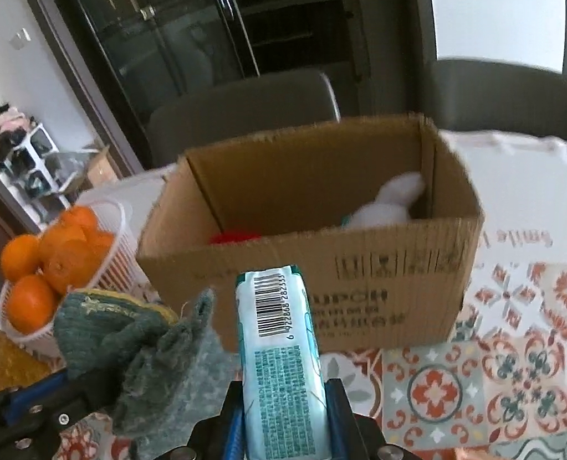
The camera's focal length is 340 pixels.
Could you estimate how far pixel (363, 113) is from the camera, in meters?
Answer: Around 1.627 m.
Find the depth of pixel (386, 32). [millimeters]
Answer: 1299 mm, roughly.
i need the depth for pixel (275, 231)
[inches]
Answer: Pixel (275, 231) sits about 15.3 in away.
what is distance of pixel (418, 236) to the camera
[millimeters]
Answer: 186 mm or so.
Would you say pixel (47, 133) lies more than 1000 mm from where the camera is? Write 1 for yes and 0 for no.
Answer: 1
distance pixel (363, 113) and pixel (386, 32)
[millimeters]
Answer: The distance is about 454 mm.
